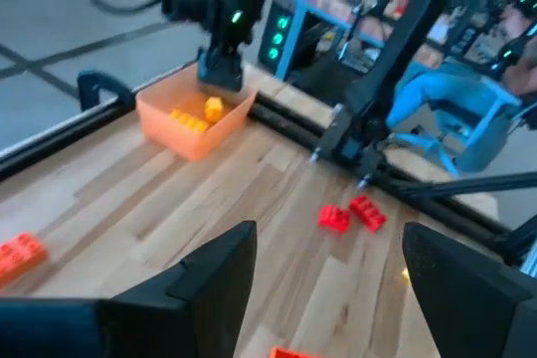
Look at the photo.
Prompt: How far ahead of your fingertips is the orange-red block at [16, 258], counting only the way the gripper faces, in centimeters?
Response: roughly 18.4cm

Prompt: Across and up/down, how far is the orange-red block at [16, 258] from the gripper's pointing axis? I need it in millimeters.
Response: 309mm to the left / 130mm down

